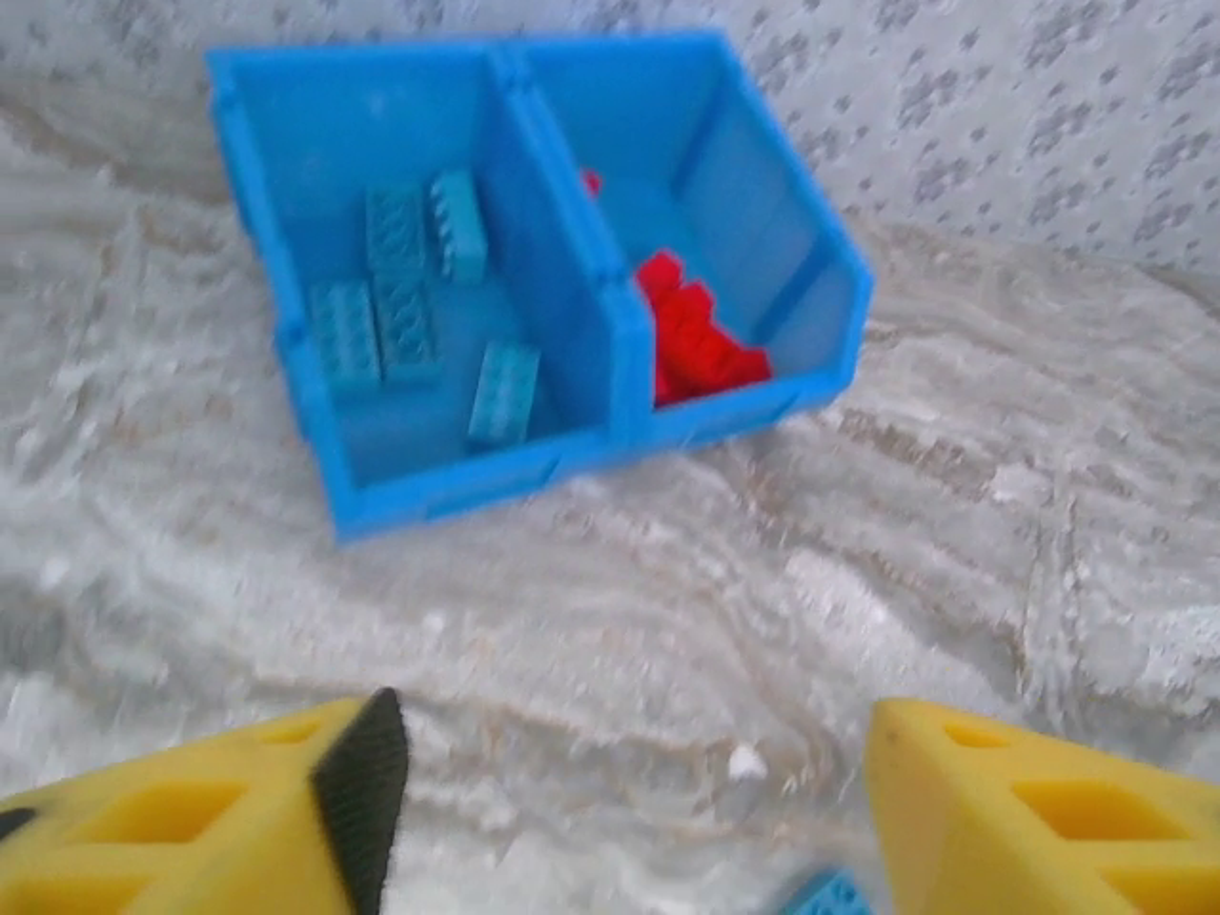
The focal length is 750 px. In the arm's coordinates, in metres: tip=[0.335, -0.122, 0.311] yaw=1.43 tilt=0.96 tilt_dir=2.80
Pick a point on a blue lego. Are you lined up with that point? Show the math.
Blue lego: pixel (450, 195)
Where the gripper would land, going straight down: (459, 823)
Offset right in the picture ~ -0.044 m
Offset up in the picture ~ 0.346 m
Picture right, in the arm's axes = (cos(yaw), sin(yaw)) = (cos(1.43), sin(1.43)) = (0.140, 0.990)
Picture up, in the arm's axes = (-sin(yaw), cos(yaw)) = (-0.990, 0.140)
Move = offset right * picture right + offset up * picture up = -0.044 * (0.140, 0.990) + 0.346 * (-0.990, 0.140) = (-0.349, 0.005) m
Target = tip + move = (0.335, -0.122) + (-0.349, 0.005) = (-0.014, -0.117) m
Length of the move = sqrt((-0.349)**2 + 0.005**2) = 0.349 m
Lined up (within 0.02 m)? 0.349 >= 0.02, so no
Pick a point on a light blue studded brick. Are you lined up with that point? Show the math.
Light blue studded brick: pixel (401, 300)
Where the gripper would land, going straight down: (459, 823)
Offset right in the picture ~ -0.064 m
Offset up in the picture ~ 0.273 m
Picture right, in the arm's axes = (cos(yaw), sin(yaw)) = (cos(1.43), sin(1.43)) = (0.140, 0.990)
Picture up, in the arm's axes = (-sin(yaw), cos(yaw)) = (-0.990, 0.140)
Move = offset right * picture right + offset up * picture up = -0.064 * (0.140, 0.990) + 0.273 * (-0.990, 0.140) = (-0.279, -0.025) m
Target = tip + move = (0.335, -0.122) + (-0.279, -0.025) = (0.056, -0.147) m
Length of the move = sqrt((-0.279)**2 + (-0.025)**2) = 0.280 m
Lined up (within 0.02 m)? 0.280 >= 0.02, so no
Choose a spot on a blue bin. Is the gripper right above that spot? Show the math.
Blue bin: pixel (319, 124)
Where the gripper would land, going straight down: (459, 823)
Offset right in the picture ~ -0.118 m
Offset up in the picture ~ 0.343 m
Picture right, in the arm's axes = (cos(yaw), sin(yaw)) = (cos(1.43), sin(1.43)) = (0.140, 0.990)
Picture up, in the arm's axes = (-sin(yaw), cos(yaw)) = (-0.990, 0.140)
Move = offset right * picture right + offset up * picture up = -0.118 * (0.140, 0.990) + 0.343 * (-0.990, 0.140) = (-0.356, -0.069) m
Target = tip + move = (0.335, -0.122) + (-0.356, -0.069) = (-0.021, -0.191) m
Length of the move = sqrt((-0.356)**2 + (-0.069)**2) = 0.363 m
Lined up (within 0.02 m)? 0.363 >= 0.02, so no
